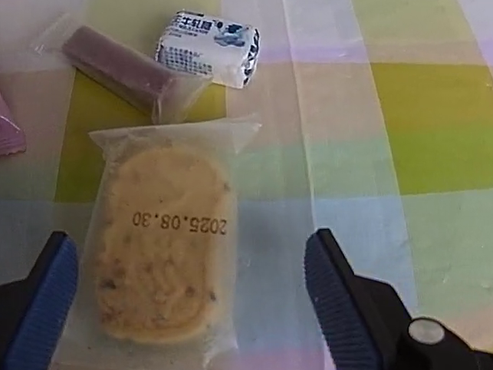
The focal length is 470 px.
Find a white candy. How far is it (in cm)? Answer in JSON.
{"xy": [218, 49], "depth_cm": 15.9}
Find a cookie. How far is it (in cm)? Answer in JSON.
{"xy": [166, 202], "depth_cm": 12.4}
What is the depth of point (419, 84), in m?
0.167
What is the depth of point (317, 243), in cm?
10.6
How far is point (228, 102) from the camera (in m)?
0.166
